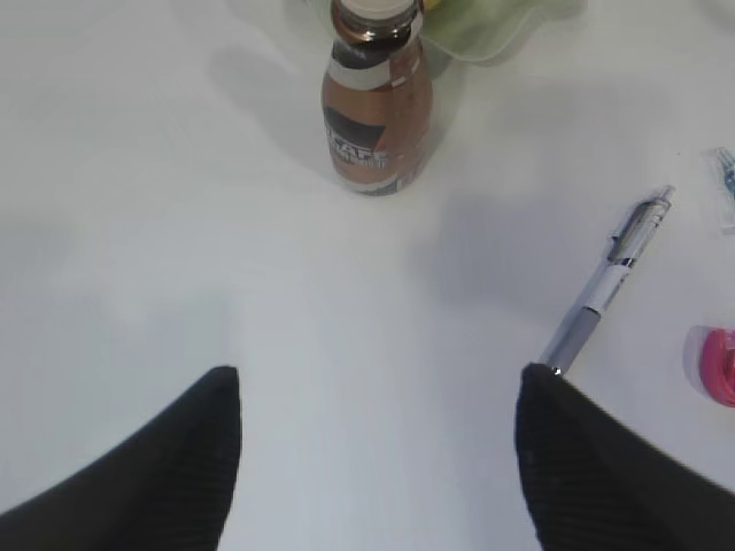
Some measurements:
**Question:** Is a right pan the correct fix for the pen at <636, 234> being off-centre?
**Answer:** yes

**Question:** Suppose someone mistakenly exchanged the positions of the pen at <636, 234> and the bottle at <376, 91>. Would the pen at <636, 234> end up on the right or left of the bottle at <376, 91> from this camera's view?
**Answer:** left

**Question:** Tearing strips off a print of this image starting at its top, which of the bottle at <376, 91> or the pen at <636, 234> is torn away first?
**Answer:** the bottle

